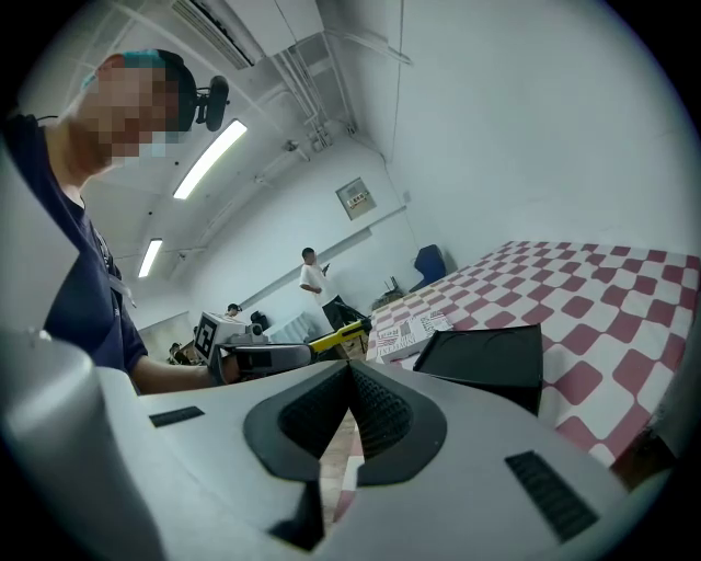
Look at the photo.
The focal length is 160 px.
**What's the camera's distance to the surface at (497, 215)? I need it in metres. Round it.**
about 0.8 m

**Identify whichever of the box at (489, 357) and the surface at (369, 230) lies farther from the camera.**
the surface at (369, 230)

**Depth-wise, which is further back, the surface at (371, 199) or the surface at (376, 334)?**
the surface at (371, 199)

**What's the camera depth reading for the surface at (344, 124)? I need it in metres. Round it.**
about 2.1 m

